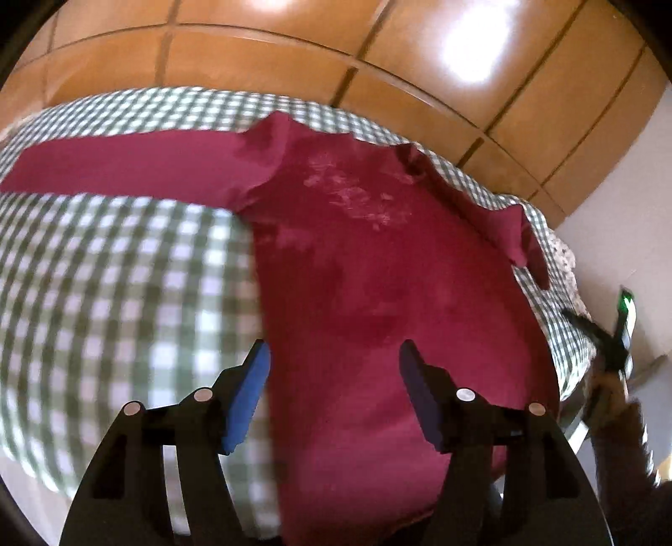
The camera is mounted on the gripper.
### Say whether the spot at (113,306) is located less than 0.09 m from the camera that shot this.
No

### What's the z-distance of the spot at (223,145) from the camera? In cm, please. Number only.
25.0

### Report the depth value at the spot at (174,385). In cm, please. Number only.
12.5

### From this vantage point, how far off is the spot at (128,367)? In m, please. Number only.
0.116

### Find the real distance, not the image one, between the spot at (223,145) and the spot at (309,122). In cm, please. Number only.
18.4

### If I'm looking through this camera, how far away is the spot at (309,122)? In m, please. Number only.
0.371

